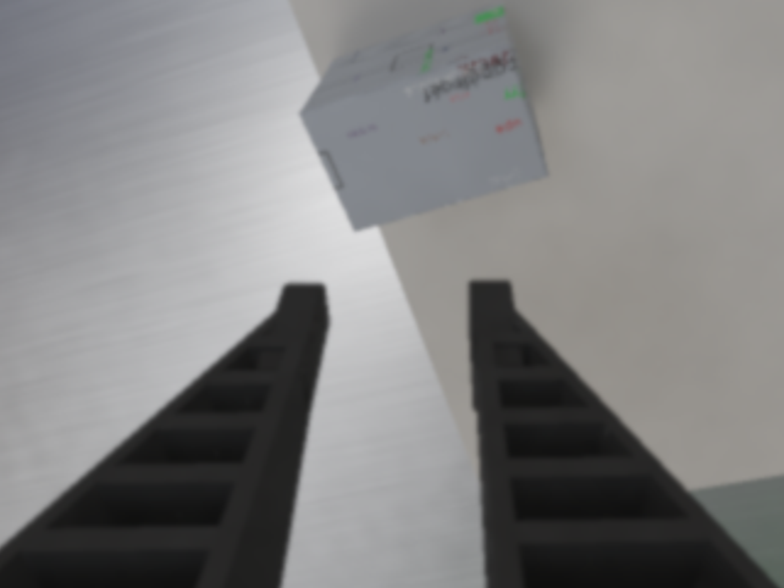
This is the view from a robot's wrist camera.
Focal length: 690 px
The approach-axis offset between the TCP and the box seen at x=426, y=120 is 8 cm.
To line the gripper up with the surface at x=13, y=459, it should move 22 cm left and 22 cm down.
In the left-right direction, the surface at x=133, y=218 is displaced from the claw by 12 cm left.
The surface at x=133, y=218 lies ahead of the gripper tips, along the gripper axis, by 14 cm.
